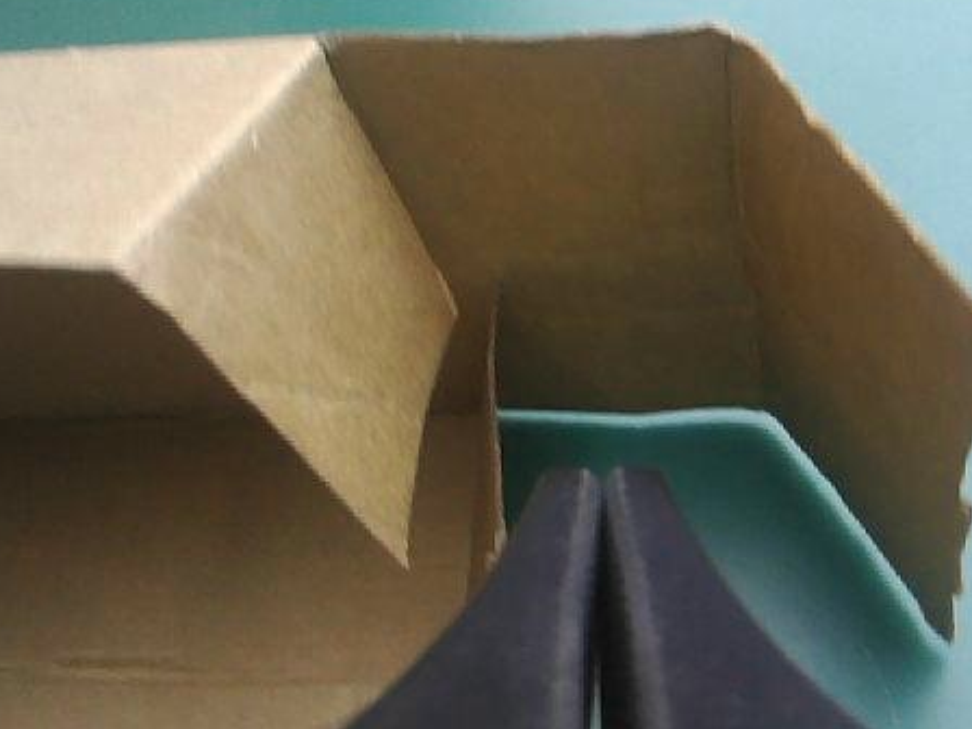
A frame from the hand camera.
Prompt: What's the approach distance from the fingertips to the box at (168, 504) in mm? Digits only.
Response: 222

Prompt: how far sideways is the box from the tool tip
[mm]
Response: left by 150

